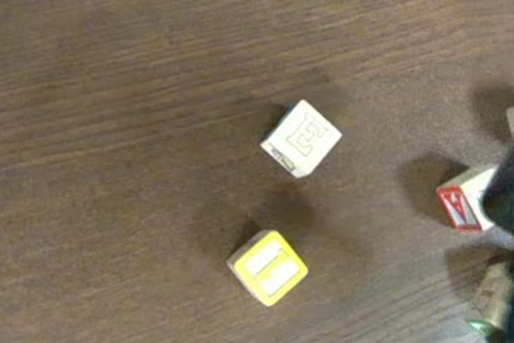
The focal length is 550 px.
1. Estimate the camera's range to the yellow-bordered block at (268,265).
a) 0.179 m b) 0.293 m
b)
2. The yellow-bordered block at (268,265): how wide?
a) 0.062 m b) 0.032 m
b)
